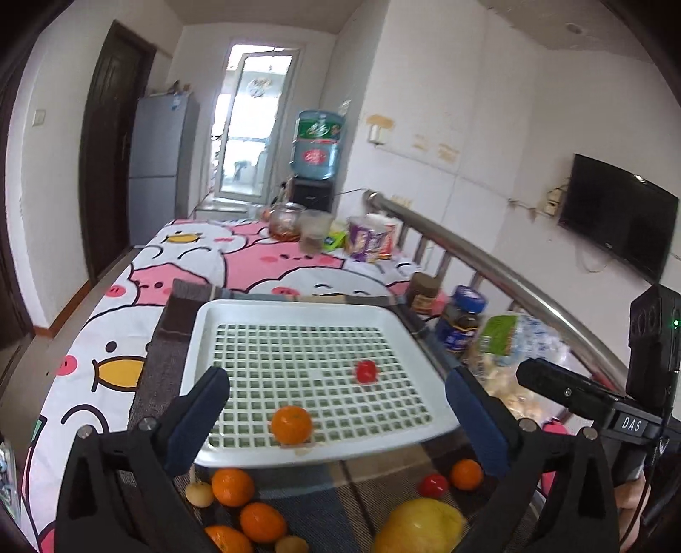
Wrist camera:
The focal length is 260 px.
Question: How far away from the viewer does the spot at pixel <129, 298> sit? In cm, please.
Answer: It's roughly 37.4cm from the lens.

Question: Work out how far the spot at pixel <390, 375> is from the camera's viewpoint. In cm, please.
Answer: Somewhere near 35.3cm.

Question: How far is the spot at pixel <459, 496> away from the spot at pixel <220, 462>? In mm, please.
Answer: About 252mm, straight-line.

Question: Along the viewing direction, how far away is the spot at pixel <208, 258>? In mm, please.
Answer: Roughly 570mm from the viewpoint.

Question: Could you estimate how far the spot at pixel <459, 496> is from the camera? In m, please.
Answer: The depth is 0.202m.

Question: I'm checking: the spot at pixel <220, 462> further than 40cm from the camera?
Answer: no

